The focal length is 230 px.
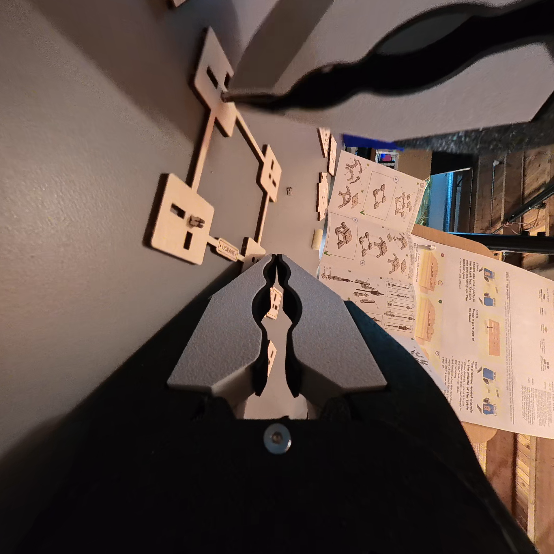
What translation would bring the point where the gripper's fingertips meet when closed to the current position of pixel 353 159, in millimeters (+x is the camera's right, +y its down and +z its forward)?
(118, -165, 205)

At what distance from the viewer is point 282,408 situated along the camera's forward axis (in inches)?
9.65

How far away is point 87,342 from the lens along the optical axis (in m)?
0.06

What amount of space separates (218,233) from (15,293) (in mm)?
70

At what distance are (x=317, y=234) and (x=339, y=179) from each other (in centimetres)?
12.4

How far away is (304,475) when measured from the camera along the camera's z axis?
1.75 inches

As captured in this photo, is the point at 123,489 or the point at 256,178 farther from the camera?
the point at 256,178

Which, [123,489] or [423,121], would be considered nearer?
[123,489]

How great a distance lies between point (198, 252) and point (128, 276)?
0.093ft

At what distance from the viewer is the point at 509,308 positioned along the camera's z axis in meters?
0.42

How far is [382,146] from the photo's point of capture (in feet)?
1.35

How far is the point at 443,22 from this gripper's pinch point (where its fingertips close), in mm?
115

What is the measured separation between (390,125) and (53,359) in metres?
0.12

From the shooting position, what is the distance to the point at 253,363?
0.229 feet

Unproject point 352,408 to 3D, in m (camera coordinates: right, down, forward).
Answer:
(0.019, 0.033, 0.059)

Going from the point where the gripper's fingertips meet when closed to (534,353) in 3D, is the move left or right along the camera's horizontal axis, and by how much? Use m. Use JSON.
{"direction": "right", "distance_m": 0.461}

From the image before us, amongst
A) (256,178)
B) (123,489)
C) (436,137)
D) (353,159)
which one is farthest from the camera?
(353,159)

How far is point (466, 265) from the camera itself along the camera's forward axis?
425 mm

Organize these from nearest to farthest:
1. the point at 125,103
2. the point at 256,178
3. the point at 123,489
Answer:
the point at 123,489 < the point at 125,103 < the point at 256,178

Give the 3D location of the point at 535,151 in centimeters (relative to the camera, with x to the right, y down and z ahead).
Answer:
(465.1, -224.9, 417.9)

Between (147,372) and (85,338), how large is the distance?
1.8 cm

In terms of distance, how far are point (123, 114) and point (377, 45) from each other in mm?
72

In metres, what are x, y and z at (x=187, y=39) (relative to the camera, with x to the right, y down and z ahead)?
(-0.031, -0.081, 0.079)

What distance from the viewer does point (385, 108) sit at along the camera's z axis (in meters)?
0.08

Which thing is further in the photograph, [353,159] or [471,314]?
[471,314]

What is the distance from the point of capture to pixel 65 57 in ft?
0.17

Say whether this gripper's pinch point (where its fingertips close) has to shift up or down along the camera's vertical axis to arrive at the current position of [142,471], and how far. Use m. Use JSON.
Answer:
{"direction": "down", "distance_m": 0.052}
